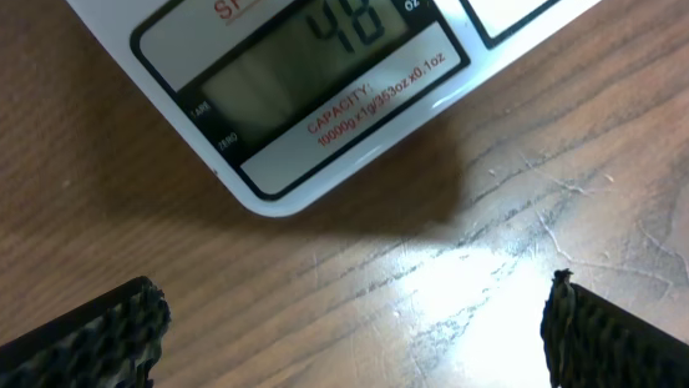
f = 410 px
- L/R of the scale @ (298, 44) w.r.t. gripper: left
- claw tip to the display @ (345, 25) distance (centimetres): 7
- the scale up/down offset (gripper frame) (centimetres): 5 up
- fingertip approach distance the scale (centimetres): 3
